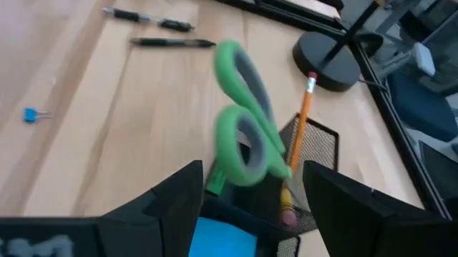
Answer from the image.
1. If the blue clip and the scissors traded places in a tray, with the blue clip moving to where the scissors is, which way in the image would the blue clip move, left or right?
right
2. Which way should I slide the crop box to centre the blue clip, right or left?
left
3. If the blue clip and the scissors swapped places, would the blue clip look smaller to the camera afterward?
no
